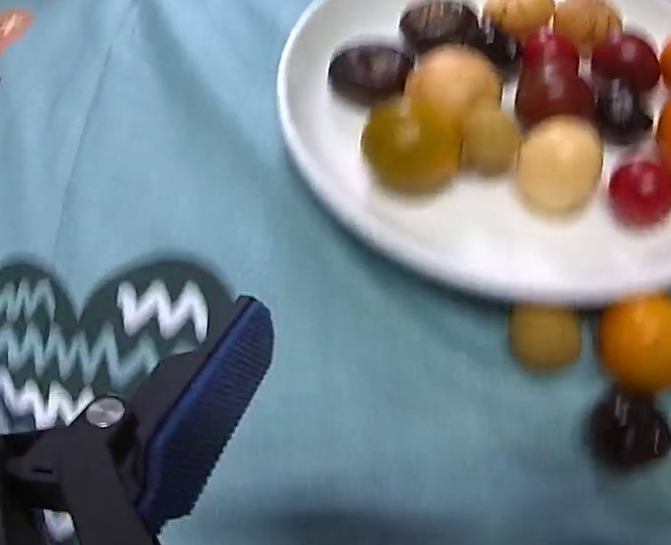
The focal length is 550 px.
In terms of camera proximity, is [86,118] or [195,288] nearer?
[195,288]

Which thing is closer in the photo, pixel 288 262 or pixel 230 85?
pixel 288 262

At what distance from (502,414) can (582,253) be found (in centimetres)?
7.8

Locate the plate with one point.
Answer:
[389,225]

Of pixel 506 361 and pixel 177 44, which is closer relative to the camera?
pixel 506 361

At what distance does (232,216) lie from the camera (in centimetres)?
24.6

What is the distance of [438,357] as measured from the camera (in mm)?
203

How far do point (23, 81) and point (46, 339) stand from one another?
0.193 m

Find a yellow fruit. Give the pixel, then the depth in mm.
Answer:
[544, 337], 182 mm

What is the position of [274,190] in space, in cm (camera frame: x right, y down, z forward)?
(-2.8, -3.7, 25.0)

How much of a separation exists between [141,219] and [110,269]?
0.029 metres

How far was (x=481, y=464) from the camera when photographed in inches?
7.10

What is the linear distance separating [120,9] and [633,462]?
40.5 cm

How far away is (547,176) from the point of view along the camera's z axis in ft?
0.678

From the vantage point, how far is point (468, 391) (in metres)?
0.195

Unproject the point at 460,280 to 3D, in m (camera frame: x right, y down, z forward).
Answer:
(0.042, 0.003, 0.184)

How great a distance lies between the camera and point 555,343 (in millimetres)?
181

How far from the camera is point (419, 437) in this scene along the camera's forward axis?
189 millimetres

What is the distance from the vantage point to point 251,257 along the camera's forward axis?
23.4 centimetres

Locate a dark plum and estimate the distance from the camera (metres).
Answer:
(630,429), 0.161 metres
